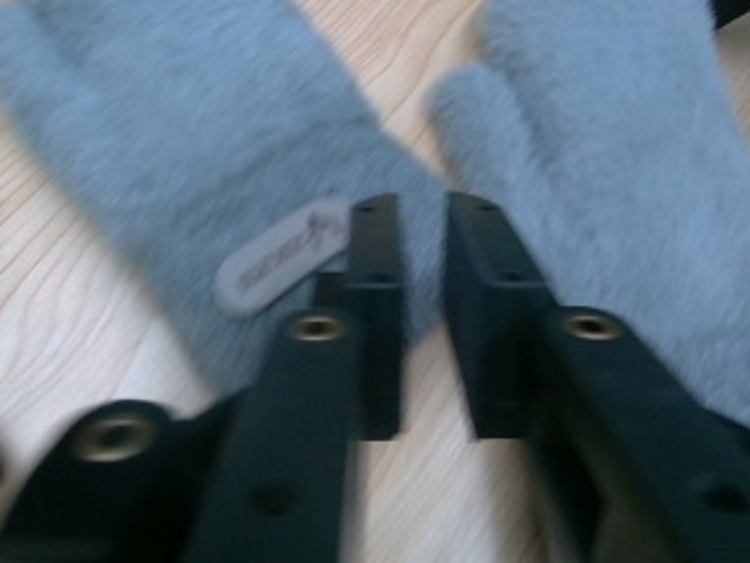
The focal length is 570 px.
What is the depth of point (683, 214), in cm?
15.2
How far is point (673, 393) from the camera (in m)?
0.06
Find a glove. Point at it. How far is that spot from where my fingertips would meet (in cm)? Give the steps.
Where the fingertips would meet: at (434, 262), depth ≈ 11.2 cm
Glove: at (172, 86), depth ≈ 17.4 cm
Ahead = object depth − fingertip depth = 17.4 − 11.2 = 6.2 cm
Right of the fingertips ≈ -7.6 cm
Down from the fingertips ≈ -5.3 cm
Distance = √(ahead² + right² + down²) = √(6.2² + (-7.6)² + (-5.3)²) = 11.1 cm
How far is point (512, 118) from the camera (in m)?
0.18
